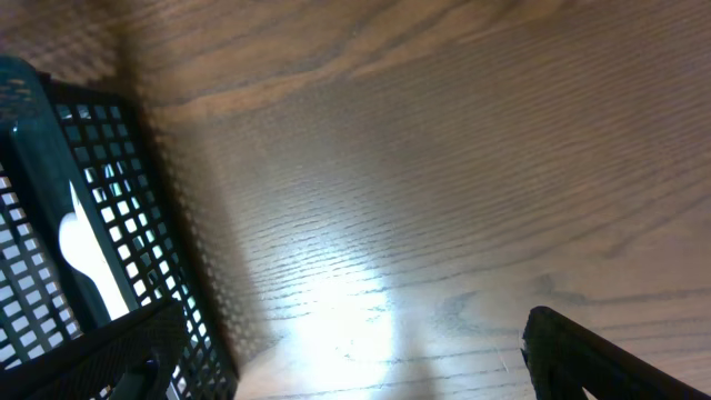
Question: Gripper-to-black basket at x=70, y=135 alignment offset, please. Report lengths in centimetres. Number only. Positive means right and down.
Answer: (-15, -2)

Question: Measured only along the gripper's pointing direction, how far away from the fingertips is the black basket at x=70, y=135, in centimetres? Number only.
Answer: 12

